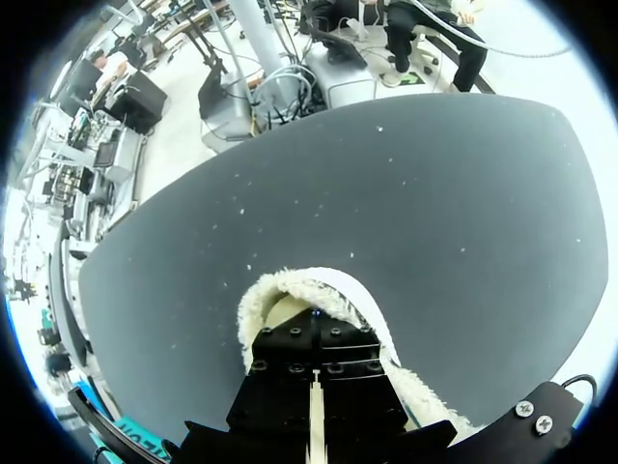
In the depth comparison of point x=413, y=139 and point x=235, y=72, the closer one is point x=413, y=139.
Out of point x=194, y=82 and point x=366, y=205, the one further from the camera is point x=194, y=82.
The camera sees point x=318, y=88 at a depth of 738 mm.
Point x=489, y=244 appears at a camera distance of 117 mm.
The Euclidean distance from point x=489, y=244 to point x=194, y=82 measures 2179 mm.
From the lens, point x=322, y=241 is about 138 mm away.
